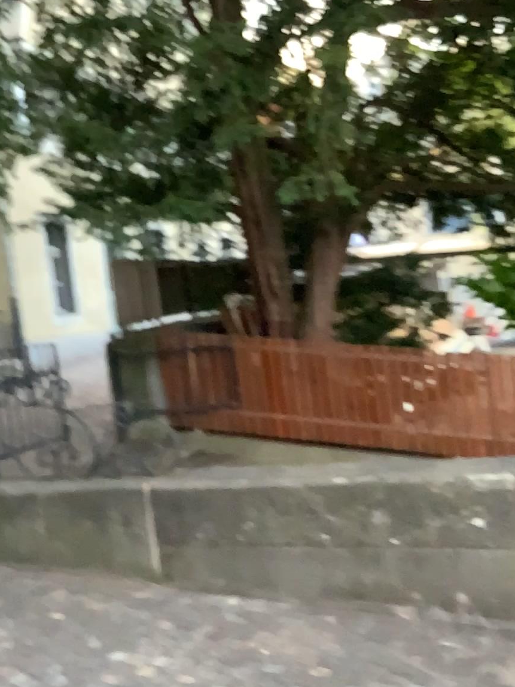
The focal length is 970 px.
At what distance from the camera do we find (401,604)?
14.9ft

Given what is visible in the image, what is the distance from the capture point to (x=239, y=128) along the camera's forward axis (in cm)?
473

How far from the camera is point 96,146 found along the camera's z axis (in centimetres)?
486

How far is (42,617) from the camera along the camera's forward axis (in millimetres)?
4795

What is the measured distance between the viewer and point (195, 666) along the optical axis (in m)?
4.09

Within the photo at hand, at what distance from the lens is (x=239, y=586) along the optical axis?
4.91 metres

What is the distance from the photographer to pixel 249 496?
4861mm

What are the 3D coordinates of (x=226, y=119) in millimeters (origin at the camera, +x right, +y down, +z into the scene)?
(-153, -1079, 4746)

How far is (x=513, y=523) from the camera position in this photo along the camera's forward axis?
4295mm

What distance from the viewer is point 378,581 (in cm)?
457
